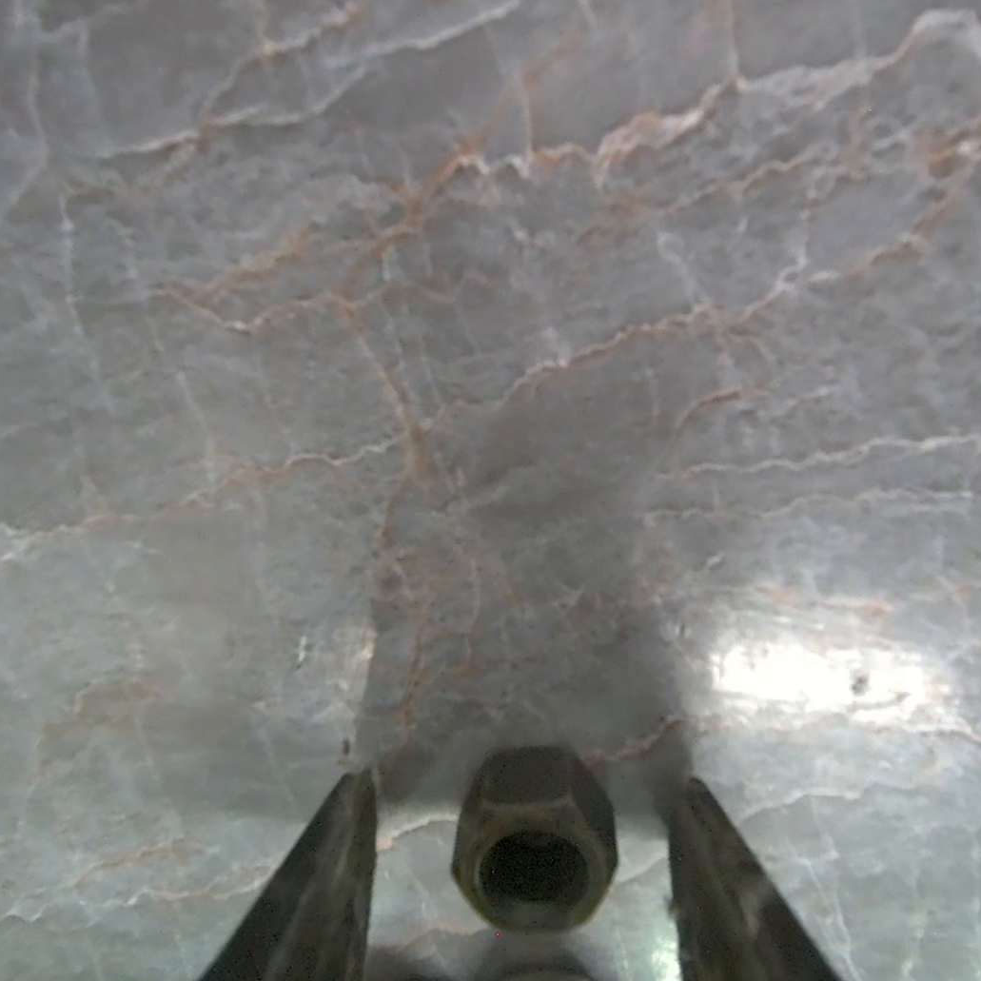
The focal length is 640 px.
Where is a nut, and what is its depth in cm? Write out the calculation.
Location: (533, 838)
Endpoints: (456, 839), (615, 839)
Size in the image = 615 - 456 = 159 px
True size ~ 2.1 cm
Distance from the camera = focal length * true size / size in the image = 640 * 2.1 / 159 = 8.5 cm
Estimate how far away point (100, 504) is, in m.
0.084
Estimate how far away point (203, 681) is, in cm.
9.0
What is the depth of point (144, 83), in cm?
7.1
